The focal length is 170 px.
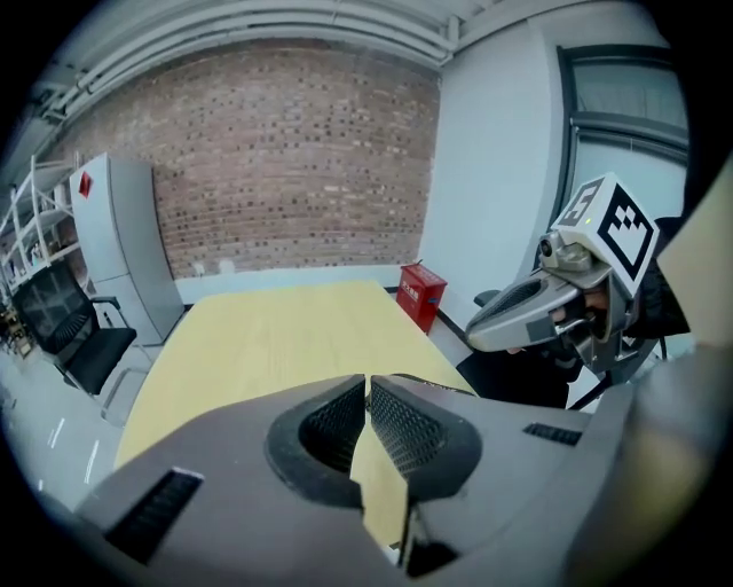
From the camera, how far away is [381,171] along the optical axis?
137.1 centimetres

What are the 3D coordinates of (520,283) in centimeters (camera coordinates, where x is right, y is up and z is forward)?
(16.5, 0.7, 15.3)

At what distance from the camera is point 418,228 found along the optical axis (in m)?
1.780

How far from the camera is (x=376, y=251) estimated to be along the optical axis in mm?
1763

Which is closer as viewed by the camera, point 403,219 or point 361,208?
point 361,208

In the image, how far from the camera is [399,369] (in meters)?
0.284

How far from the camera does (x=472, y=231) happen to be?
1.197 m

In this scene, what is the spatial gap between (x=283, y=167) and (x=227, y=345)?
1422 millimetres

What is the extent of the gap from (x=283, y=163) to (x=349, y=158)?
1.782ft

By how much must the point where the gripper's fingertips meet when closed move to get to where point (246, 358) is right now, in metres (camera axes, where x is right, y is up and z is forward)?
(-0.235, -0.072, 0.158)

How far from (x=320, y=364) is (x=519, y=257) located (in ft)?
4.022

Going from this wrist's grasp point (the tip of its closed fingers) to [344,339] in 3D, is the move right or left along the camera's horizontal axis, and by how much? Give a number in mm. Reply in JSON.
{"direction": "left", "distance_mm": 59}

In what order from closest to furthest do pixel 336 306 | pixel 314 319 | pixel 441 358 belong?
pixel 441 358, pixel 314 319, pixel 336 306

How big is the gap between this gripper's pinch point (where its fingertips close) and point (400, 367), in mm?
203

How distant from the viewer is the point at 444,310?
5.244 feet

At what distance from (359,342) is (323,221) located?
1372 mm

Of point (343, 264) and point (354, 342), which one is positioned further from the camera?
point (343, 264)

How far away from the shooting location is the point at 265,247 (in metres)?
1.370

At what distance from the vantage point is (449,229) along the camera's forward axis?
1.433 m

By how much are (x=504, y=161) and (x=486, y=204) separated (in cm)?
33.5

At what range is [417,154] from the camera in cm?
136.3

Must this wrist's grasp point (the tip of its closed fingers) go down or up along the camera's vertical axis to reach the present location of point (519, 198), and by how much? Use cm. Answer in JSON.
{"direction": "up", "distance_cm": 62.1}

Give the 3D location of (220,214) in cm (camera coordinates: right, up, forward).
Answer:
(-123.4, 62.7, 109.9)

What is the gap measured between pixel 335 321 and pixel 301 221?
1299 mm

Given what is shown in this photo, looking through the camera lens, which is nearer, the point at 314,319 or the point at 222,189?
the point at 314,319

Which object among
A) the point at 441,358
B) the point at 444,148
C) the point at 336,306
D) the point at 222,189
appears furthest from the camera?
the point at 444,148

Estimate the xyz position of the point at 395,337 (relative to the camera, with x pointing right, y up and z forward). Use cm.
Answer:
(5.6, -10.0, 35.6)
